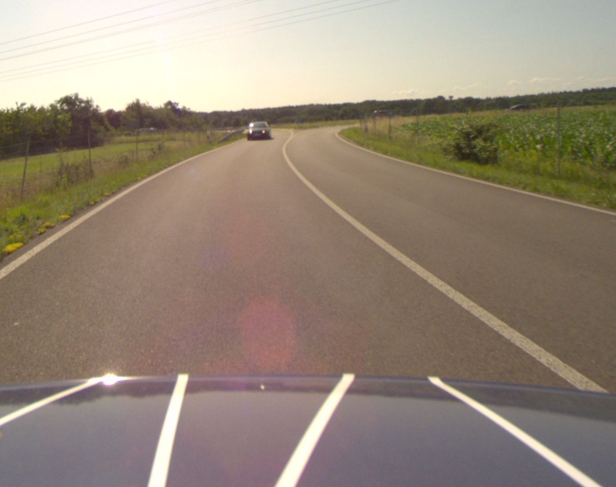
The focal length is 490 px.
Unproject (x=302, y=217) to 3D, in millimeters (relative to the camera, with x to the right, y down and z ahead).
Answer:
(-164, -448, 8881)

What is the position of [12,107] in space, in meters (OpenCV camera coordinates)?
(-33.80, -14.62, 48.58)

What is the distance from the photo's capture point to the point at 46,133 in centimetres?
5033

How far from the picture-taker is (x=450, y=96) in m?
67.2

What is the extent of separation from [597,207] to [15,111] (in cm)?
5544

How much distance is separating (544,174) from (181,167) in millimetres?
10705

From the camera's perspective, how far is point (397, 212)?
9.55m

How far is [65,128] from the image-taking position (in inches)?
2137

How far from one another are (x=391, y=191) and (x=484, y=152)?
5689 millimetres

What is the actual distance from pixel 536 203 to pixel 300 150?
52.3ft

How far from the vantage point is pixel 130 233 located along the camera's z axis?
7.29 metres

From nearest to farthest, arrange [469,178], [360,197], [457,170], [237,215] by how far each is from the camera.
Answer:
[237,215] < [360,197] < [469,178] < [457,170]

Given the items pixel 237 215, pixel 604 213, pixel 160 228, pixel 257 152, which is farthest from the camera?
pixel 257 152

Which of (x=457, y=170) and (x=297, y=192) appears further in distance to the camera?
(x=457, y=170)

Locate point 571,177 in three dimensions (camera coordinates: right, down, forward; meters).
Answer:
(5.81, -1.66, 13.10)

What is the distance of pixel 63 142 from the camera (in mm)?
56780

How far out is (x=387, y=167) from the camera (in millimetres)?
17237

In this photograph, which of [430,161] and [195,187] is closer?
[195,187]

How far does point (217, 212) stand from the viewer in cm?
906

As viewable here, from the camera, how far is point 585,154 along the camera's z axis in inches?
686

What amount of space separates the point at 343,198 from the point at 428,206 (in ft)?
5.45

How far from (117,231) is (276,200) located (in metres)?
3.95

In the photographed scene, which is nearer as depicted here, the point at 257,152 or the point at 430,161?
the point at 430,161
